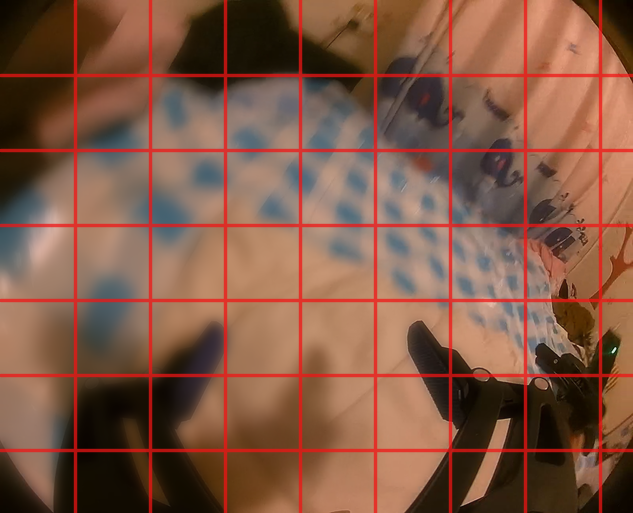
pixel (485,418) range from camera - 1.8 inches
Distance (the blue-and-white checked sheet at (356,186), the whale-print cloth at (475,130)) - 27.5 inches
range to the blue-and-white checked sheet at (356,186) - 18.6 inches
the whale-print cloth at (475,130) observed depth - 28.1 inches
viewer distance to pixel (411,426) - 5.9 inches
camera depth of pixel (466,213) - 24.7 inches
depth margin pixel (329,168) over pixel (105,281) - 12.8 inches
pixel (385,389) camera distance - 6.6 inches
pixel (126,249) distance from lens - 5.1 inches
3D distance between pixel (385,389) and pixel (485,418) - 5.3 inches
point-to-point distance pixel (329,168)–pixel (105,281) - 15.8 inches
